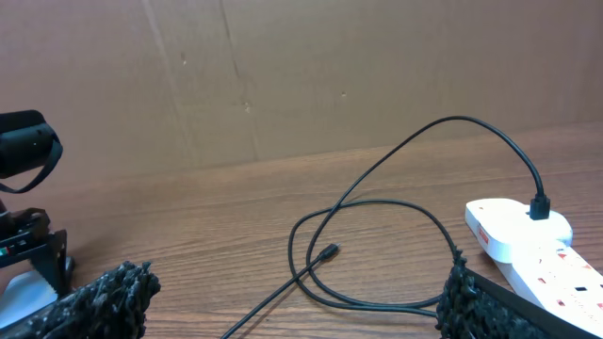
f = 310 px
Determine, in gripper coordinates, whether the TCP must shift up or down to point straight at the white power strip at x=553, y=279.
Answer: down
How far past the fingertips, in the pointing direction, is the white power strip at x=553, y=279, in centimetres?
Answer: 12.3
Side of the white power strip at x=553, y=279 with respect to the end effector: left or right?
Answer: right
